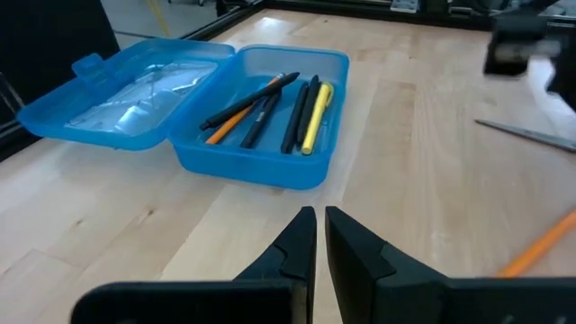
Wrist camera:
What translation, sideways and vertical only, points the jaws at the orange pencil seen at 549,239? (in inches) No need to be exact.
Right: 7 inches, then down: 2 inches

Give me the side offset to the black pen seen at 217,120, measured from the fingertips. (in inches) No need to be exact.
Left: 3 inches

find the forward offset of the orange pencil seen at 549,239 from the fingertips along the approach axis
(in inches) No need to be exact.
3 inches

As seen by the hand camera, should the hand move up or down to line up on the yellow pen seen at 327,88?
Up

